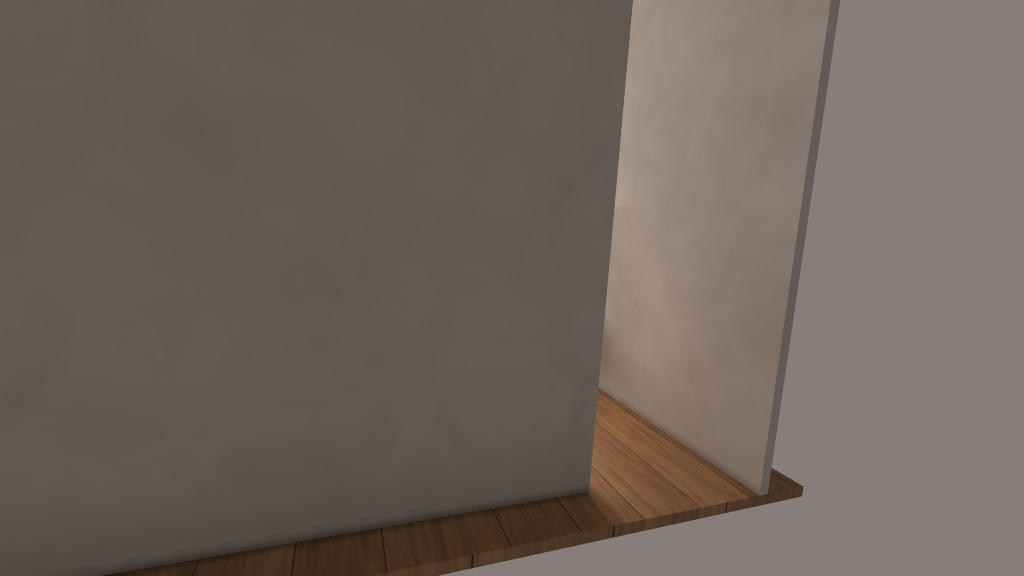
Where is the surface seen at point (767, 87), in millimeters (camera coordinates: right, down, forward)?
(1111, -872, 1974)

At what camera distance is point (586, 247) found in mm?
1768

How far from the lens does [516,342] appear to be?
67.87 inches

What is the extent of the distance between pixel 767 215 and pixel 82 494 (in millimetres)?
2605

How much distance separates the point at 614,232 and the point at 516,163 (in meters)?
1.60

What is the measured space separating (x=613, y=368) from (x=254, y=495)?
2.21 m

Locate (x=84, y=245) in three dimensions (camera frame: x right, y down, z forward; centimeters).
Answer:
(-115.8, -11.5, 123.0)

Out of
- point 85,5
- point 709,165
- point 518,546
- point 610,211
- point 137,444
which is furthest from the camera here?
point 709,165

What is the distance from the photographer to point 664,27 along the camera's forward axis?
8.561ft

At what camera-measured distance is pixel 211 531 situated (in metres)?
1.45

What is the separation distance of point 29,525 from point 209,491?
17.14 inches

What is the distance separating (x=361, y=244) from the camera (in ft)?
4.85

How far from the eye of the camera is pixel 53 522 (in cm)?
129.8

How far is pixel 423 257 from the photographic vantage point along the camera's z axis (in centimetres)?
155.4

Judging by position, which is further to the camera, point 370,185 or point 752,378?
point 752,378

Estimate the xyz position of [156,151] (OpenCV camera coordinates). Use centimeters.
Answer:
(-98.2, -37.7, 125.4)

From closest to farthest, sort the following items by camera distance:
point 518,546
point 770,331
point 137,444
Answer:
1. point 137,444
2. point 518,546
3. point 770,331

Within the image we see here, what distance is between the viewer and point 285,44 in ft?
4.34

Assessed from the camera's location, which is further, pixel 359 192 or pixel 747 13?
pixel 747 13

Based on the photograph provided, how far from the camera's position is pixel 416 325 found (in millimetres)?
1580

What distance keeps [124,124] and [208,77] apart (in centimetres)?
24.9

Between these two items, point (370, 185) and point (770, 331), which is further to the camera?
point (770, 331)

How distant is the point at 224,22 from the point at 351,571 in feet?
5.48
